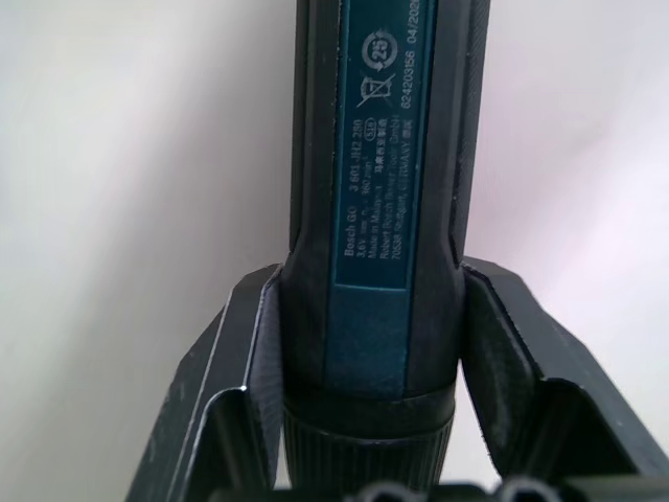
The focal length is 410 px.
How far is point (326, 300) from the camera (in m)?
0.071
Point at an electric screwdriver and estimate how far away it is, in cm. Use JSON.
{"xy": [389, 70], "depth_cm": 6.3}
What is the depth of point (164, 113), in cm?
10.6
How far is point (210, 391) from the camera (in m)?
0.058
